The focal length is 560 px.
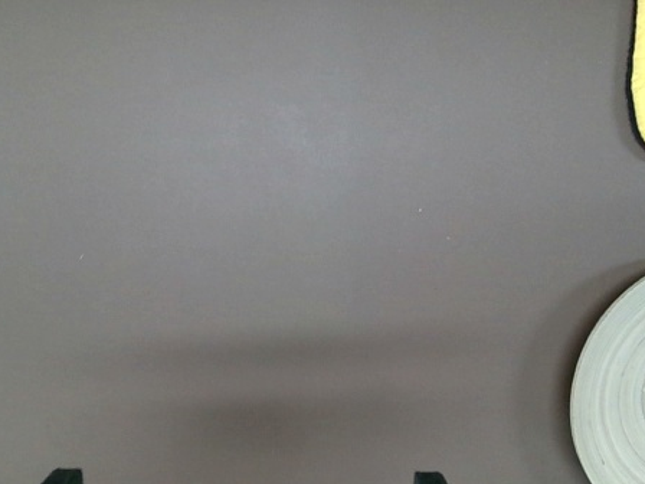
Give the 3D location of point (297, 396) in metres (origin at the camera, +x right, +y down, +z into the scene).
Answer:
(-0.026, 0.158, 0.560)

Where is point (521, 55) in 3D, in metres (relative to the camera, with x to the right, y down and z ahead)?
(0.192, -0.180, 0.561)

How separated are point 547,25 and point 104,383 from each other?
564 millimetres

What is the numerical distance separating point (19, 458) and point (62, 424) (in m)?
0.061

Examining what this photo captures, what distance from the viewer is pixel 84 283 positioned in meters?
0.547

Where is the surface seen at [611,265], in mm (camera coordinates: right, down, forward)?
(287, 24, 572)

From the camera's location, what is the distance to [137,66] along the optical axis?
544mm

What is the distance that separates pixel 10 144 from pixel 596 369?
621 mm

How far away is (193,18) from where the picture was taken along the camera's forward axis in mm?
545

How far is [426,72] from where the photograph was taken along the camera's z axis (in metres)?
0.557

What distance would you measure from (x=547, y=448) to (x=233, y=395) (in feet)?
1.073

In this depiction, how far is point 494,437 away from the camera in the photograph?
572 mm

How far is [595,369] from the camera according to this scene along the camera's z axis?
0.556 m

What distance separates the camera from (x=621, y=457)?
1.834ft

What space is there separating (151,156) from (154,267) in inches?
4.33

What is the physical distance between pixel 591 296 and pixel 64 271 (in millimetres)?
531

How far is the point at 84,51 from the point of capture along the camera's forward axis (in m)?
0.541

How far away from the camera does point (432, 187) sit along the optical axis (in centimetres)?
56.1
